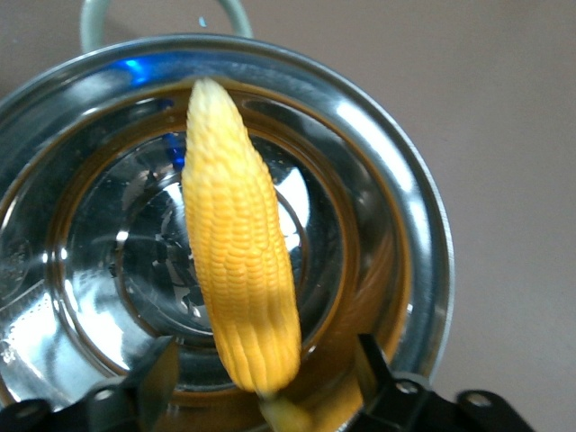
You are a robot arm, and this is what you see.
To touch the corn, the robot must shift its gripper 0.6 inches to the left, 2.3 inches up and 0.2 inches back.
